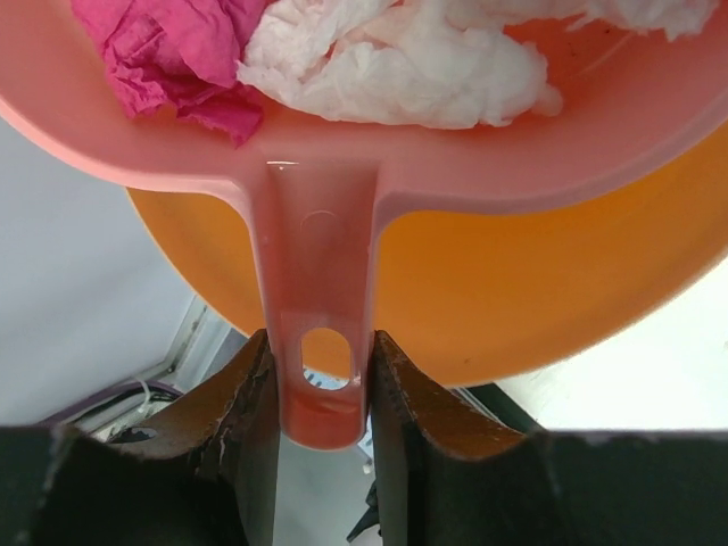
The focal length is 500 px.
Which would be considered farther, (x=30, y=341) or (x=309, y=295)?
(x=30, y=341)

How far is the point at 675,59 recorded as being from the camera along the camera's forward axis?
0.278ft

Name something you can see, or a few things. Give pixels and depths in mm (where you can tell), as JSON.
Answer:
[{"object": "pink dustpan", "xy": [322, 193], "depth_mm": 96}, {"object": "orange bucket", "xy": [549, 284]}]

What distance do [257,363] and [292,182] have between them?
41 millimetres

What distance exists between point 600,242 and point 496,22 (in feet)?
0.308

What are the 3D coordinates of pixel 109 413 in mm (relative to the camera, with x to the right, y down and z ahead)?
(-274, 151, 512)

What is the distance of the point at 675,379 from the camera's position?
0.354 meters

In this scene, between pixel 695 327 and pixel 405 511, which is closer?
pixel 405 511

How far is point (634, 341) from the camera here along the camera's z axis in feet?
1.184

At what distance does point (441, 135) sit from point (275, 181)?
0.112 feet

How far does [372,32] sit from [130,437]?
8.2 centimetres

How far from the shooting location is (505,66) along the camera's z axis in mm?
95

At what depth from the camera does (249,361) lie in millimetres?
109

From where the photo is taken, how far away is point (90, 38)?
0.097m

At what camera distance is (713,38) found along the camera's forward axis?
80 mm

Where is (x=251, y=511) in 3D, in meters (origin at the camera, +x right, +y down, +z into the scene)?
(-0.019, 0.039, 0.079)

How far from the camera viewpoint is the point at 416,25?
0.305 ft

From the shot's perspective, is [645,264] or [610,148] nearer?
[610,148]
